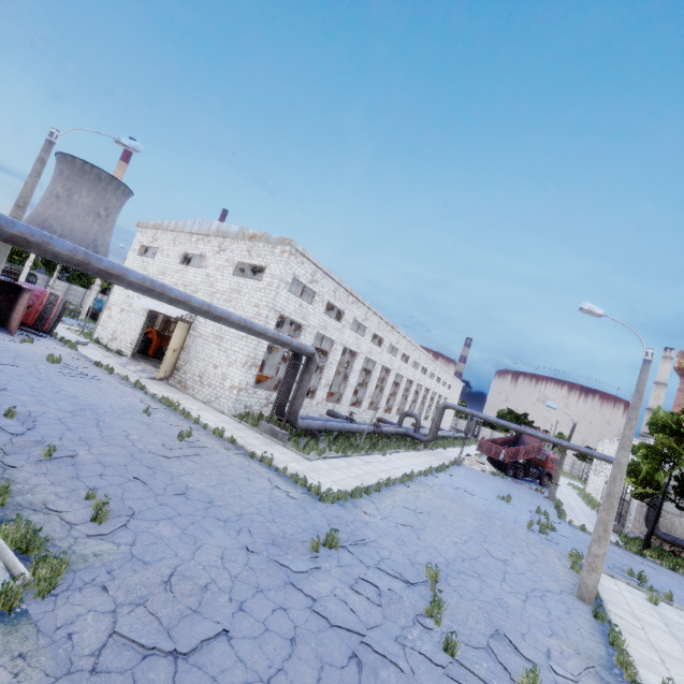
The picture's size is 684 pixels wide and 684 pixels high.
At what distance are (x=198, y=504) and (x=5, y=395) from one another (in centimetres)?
858

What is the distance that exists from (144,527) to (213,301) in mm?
18427

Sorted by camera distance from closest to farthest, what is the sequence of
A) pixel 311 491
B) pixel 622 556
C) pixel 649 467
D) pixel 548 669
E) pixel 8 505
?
pixel 8 505 < pixel 548 669 < pixel 311 491 < pixel 622 556 < pixel 649 467

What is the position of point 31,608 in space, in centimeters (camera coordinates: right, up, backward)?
(-433, -372, -479)

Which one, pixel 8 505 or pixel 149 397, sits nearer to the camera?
pixel 8 505

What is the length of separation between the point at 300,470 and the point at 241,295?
12609mm

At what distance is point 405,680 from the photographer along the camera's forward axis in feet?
18.7

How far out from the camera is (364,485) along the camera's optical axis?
15.4 metres

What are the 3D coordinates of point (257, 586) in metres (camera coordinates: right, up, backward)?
(-1.68, -4.83, -6.78)

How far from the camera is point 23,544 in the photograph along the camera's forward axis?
5673 millimetres

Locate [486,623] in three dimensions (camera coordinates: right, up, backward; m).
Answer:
(3.42, -6.64, -8.13)

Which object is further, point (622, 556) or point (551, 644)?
point (622, 556)

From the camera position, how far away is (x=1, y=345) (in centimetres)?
1827

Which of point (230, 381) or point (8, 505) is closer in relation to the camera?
point (8, 505)

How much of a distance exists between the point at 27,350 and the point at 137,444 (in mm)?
13246

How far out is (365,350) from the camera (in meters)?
33.3

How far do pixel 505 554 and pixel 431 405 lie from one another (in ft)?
153

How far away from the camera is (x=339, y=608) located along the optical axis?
6944 millimetres

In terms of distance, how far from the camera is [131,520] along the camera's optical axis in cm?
748

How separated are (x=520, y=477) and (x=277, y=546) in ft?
121

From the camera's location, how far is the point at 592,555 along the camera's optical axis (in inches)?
460

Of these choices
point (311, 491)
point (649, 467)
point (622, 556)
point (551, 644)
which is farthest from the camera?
point (649, 467)

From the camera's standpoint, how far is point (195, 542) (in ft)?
24.6
